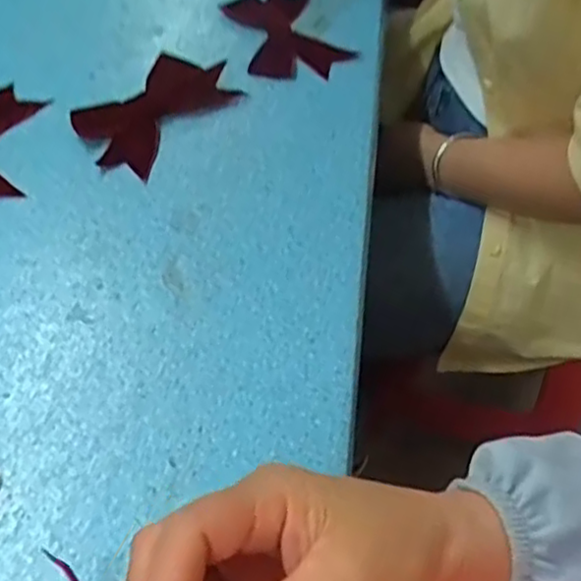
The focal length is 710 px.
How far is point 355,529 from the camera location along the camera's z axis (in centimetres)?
24.6

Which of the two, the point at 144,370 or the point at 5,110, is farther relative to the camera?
the point at 5,110

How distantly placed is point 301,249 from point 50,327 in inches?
6.64

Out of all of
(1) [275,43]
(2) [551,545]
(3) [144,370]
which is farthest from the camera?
(1) [275,43]

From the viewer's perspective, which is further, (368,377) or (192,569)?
(368,377)

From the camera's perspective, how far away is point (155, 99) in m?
0.56

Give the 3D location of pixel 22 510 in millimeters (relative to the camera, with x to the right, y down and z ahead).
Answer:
(-138, 113, 361)

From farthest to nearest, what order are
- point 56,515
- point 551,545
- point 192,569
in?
point 56,515
point 551,545
point 192,569

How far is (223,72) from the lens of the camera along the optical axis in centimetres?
58.5

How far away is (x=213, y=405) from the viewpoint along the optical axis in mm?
403

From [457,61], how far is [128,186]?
13.36 inches

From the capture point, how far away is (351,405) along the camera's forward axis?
40.5 centimetres

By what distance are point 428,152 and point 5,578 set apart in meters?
0.51

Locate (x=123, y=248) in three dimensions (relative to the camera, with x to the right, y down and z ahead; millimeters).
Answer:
(-113, -29, 476)

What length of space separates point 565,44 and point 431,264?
0.21 metres

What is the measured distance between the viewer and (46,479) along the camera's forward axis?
0.37 meters

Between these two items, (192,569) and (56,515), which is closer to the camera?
(192,569)

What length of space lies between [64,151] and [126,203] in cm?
7.2

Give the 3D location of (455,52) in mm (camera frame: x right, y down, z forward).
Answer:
(153, -221, 661)

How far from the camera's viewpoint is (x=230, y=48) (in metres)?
0.60

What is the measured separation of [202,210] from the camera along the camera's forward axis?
49.6 cm

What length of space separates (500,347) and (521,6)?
0.30 meters

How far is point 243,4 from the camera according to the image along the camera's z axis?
2.134 ft
